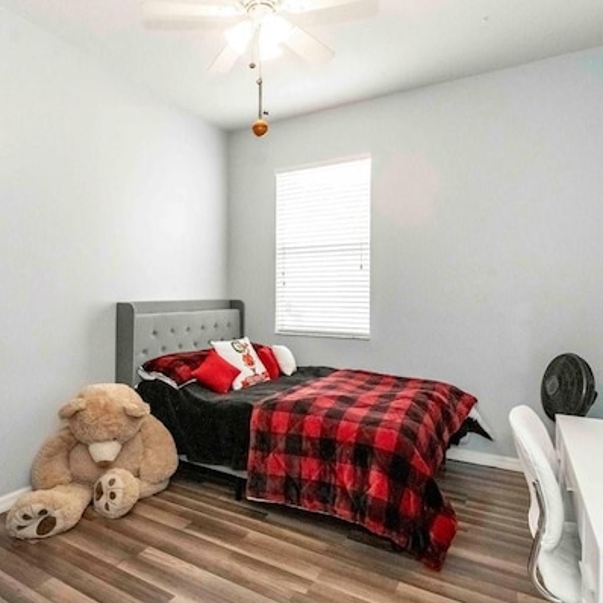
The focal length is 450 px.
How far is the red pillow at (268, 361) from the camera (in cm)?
363.7
